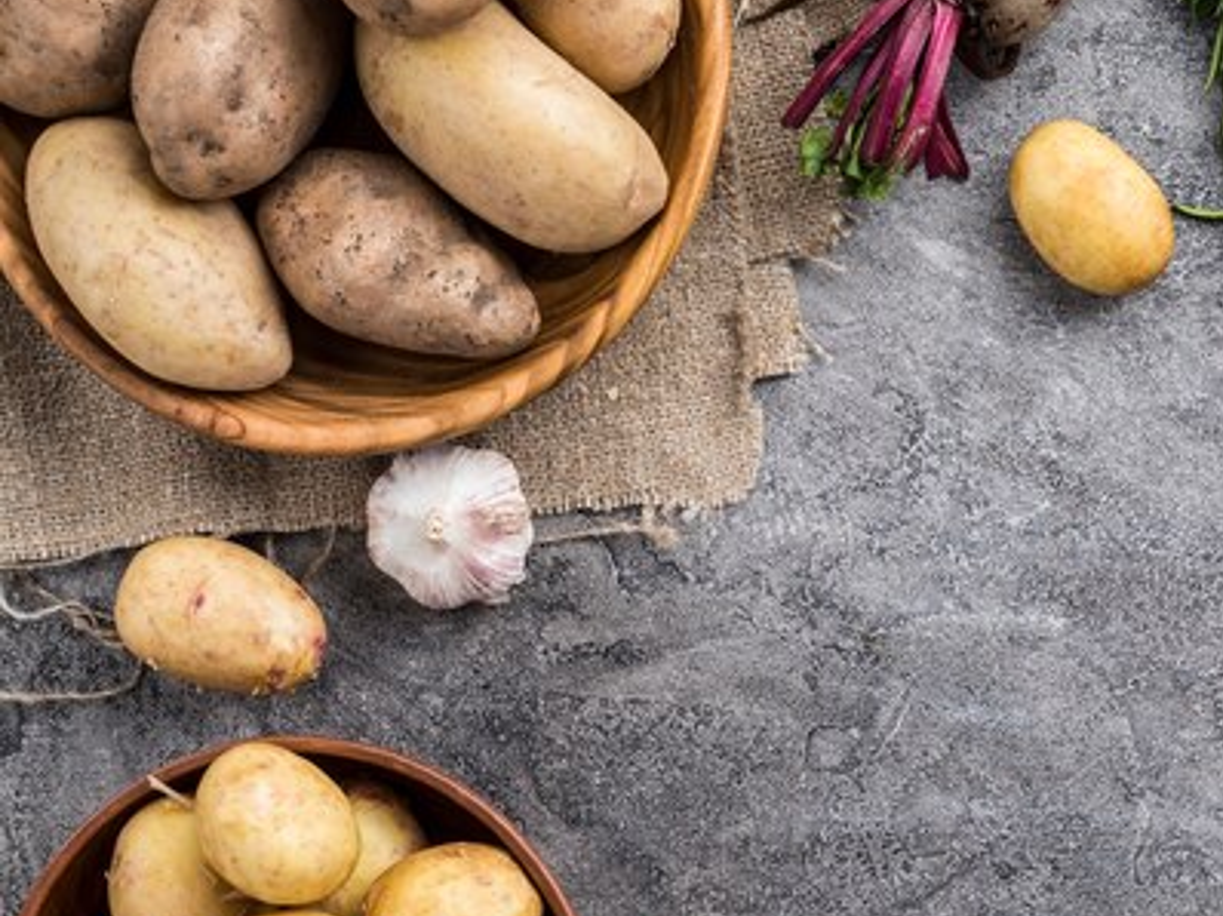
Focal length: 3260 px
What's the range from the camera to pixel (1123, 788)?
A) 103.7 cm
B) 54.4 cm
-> A)
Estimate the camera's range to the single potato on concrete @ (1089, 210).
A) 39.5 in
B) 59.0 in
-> A)
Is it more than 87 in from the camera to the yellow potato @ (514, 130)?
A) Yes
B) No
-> B)
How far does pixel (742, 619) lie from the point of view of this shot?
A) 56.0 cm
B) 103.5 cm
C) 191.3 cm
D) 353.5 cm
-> B)
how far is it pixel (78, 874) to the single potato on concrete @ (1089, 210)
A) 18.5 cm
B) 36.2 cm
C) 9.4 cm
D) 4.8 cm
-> B)
